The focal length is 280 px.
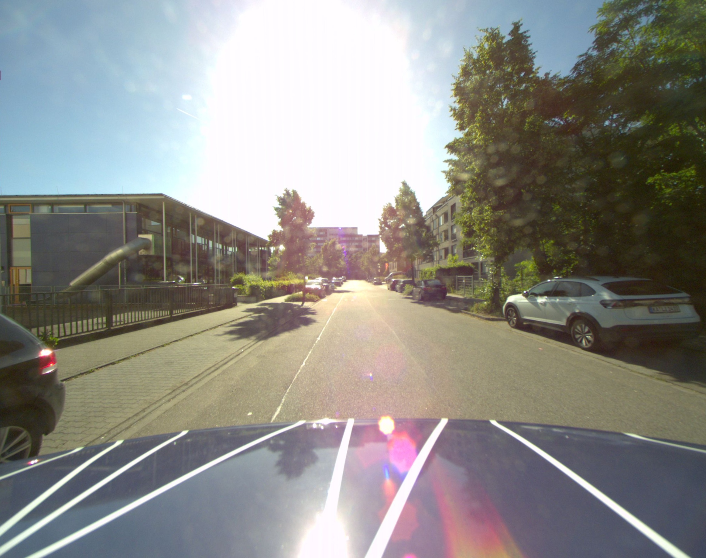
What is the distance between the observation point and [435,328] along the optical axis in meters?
9.30

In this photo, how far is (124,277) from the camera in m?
18.2

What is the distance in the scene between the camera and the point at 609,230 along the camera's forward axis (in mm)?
9826

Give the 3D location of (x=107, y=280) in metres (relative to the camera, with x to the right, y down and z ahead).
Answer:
(-16.32, 0.09, 18.28)

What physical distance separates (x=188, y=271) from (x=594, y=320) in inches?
1092

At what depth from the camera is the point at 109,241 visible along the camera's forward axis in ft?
59.9

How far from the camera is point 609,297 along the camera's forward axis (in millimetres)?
5369

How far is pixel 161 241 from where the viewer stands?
62.8 feet

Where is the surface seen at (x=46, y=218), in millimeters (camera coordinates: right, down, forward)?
(-20357, -4029, 18263)

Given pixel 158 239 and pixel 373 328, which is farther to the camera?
pixel 158 239

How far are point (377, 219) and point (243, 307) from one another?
50.1 feet

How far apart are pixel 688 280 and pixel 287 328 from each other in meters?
11.7

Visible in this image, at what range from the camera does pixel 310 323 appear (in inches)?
407

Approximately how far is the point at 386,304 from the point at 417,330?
9.20 metres

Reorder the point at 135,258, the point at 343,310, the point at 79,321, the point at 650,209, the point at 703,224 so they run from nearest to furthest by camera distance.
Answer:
the point at 79,321 < the point at 703,224 < the point at 650,209 < the point at 343,310 < the point at 135,258

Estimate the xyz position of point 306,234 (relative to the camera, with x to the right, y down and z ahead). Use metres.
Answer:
(-3.37, -3.19, 19.88)

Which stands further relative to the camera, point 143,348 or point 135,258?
point 135,258

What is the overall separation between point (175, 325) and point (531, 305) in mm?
11318

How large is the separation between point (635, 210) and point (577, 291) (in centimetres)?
443

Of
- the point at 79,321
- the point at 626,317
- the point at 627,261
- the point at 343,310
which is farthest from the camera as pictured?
the point at 343,310

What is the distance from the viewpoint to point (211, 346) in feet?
22.9

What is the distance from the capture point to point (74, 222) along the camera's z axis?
18.2 metres
